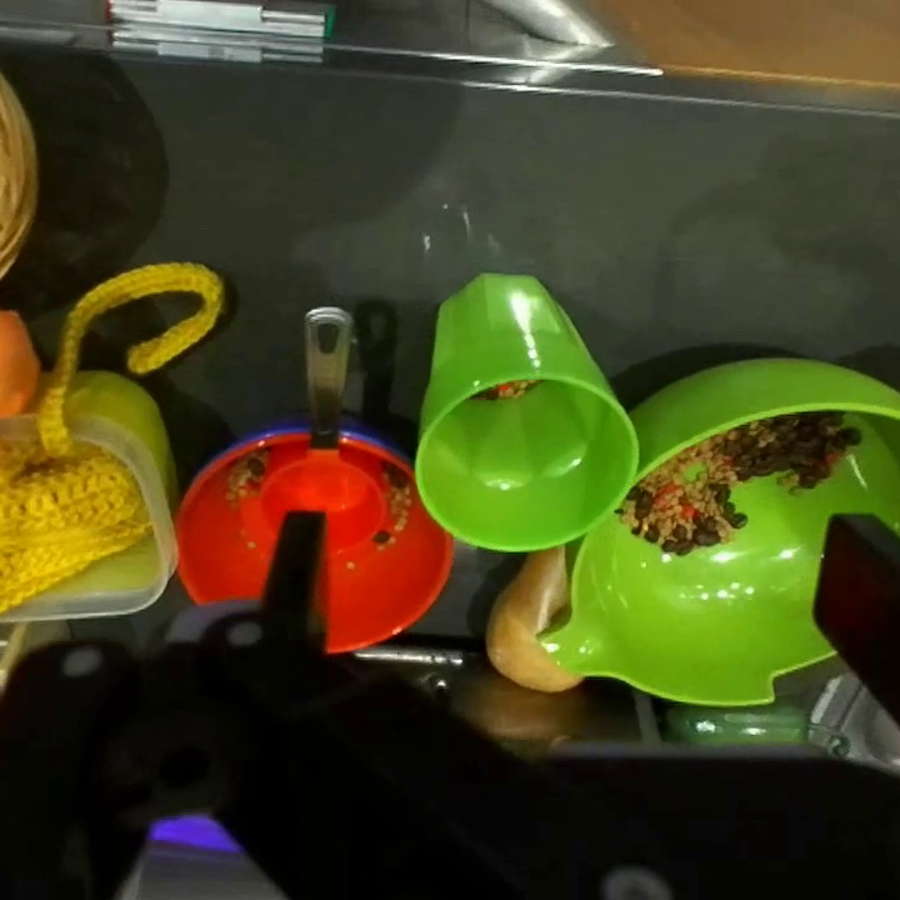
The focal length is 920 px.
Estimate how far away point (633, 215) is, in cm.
41.4
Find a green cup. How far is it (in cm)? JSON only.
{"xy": [526, 458], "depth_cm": 41.8}
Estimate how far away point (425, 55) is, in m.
0.394
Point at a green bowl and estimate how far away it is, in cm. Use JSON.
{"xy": [688, 626], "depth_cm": 50.3}
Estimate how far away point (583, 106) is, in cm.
38.7
